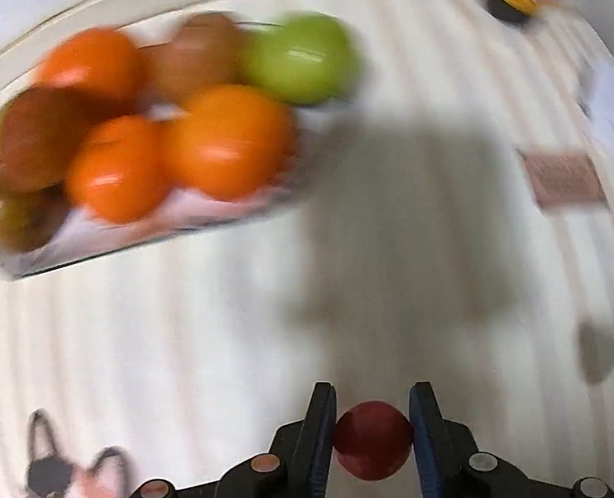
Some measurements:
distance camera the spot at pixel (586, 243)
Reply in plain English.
The depth of the spot at pixel (586, 243) is 0.197 m.

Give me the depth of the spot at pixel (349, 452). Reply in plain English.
The spot at pixel (349, 452) appears at a camera distance of 0.100 m.

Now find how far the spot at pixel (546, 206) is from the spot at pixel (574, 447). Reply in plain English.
From the spot at pixel (574, 447) to the spot at pixel (546, 206) it is 0.162 m.

